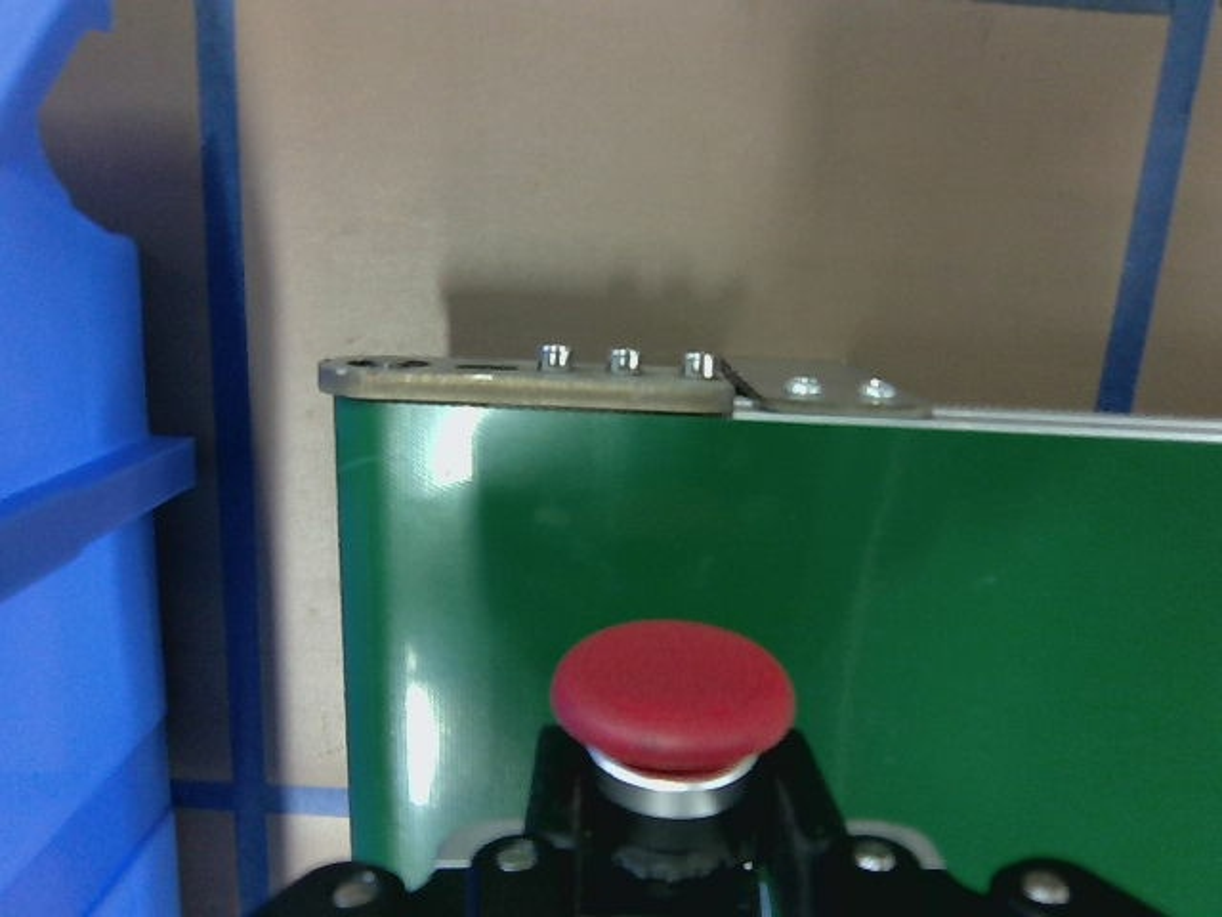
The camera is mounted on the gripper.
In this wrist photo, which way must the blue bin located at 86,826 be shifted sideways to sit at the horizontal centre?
right

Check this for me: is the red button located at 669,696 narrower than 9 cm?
yes

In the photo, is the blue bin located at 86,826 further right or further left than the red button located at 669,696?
left

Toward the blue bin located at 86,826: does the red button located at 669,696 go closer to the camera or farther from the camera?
farther

